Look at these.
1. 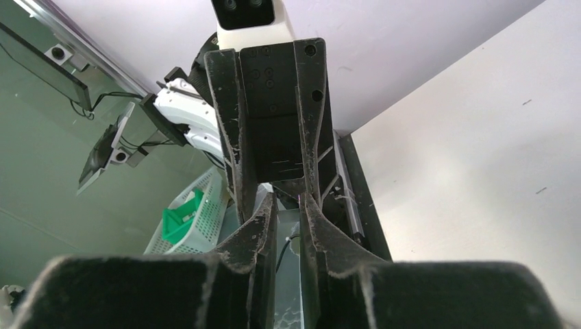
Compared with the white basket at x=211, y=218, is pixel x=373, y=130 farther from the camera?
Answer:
nope
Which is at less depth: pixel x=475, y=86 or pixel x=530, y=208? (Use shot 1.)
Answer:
pixel x=530, y=208
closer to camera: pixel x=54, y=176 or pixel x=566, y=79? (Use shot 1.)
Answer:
pixel x=566, y=79
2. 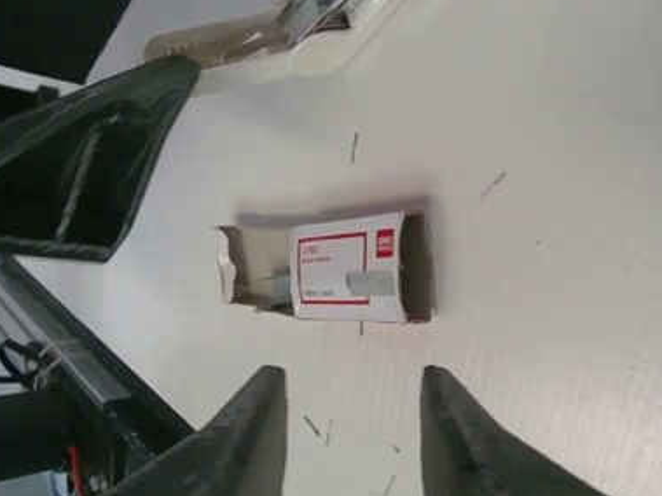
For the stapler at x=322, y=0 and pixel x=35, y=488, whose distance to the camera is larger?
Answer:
pixel x=35, y=488
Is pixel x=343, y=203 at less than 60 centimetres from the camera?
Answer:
yep
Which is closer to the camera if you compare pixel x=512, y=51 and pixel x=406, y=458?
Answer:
pixel x=512, y=51
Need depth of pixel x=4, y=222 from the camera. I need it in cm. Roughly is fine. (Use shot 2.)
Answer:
26 centimetres
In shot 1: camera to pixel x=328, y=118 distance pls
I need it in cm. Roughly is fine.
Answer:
21 centimetres
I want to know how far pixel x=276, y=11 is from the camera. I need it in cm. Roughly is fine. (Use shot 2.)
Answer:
29 centimetres
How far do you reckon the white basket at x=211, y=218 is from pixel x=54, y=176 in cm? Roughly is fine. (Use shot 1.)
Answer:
85 centimetres
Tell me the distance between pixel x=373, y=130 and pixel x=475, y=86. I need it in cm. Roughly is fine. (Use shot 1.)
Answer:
21 centimetres
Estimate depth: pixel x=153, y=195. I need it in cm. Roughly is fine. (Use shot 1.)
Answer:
136 centimetres
